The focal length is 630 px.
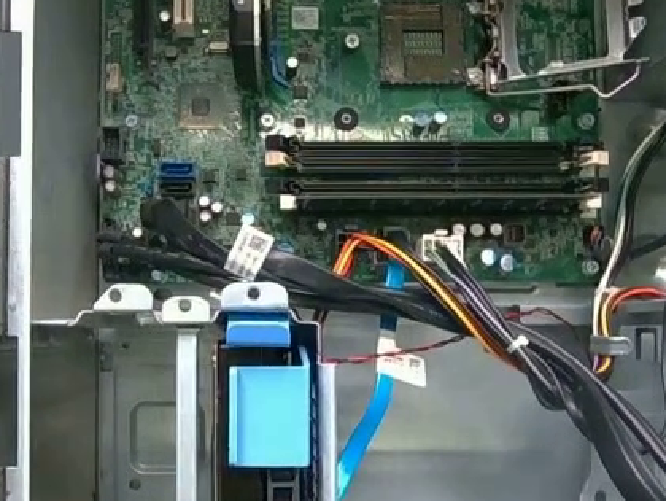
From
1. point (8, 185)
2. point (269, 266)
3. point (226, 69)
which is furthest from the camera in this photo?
point (226, 69)

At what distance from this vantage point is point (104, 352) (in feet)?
0.995

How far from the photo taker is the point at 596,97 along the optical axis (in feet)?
1.079

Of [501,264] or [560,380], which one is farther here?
[501,264]

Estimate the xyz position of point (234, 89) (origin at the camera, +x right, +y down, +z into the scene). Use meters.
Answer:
(-0.049, -0.078, 0.312)

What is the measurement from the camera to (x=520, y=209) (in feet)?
1.020

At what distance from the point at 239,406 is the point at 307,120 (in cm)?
18.9

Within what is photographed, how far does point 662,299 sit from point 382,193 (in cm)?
12.3

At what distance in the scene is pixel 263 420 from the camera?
0.519ft

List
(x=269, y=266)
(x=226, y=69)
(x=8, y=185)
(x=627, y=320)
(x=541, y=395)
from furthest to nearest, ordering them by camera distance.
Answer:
(x=226, y=69)
(x=627, y=320)
(x=541, y=395)
(x=269, y=266)
(x=8, y=185)

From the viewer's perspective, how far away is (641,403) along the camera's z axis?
268 millimetres

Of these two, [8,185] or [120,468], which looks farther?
[120,468]

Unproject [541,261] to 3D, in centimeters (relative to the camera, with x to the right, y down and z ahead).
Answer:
(10.0, 0.6, 31.9)

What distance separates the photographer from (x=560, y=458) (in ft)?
1.068

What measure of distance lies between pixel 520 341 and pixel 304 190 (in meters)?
0.116

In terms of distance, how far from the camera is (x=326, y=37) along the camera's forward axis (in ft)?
1.054

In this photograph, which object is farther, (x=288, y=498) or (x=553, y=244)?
(x=553, y=244)

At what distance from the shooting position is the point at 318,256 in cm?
30.5

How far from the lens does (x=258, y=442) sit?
0.157m

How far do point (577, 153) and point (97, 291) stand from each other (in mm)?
236

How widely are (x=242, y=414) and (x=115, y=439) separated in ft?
0.567

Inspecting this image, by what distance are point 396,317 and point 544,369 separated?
0.060 meters

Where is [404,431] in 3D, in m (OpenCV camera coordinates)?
(0.036, 0.092, 0.319)
